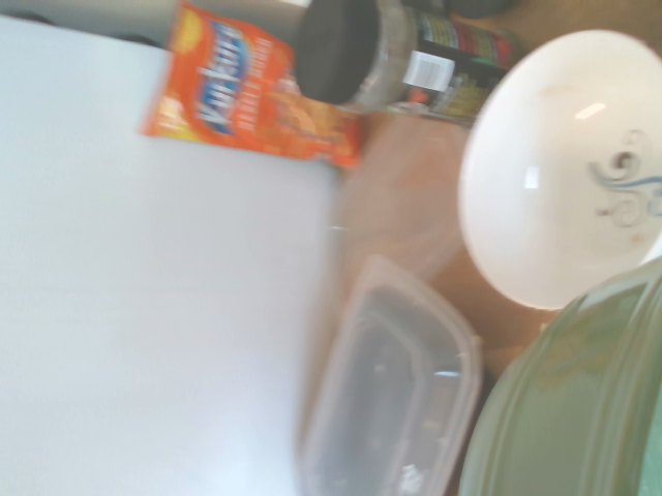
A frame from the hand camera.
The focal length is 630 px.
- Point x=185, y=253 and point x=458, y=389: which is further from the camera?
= point x=185, y=253
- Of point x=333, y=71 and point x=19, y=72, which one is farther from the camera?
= point x=19, y=72
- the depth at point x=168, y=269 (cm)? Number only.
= 50.0
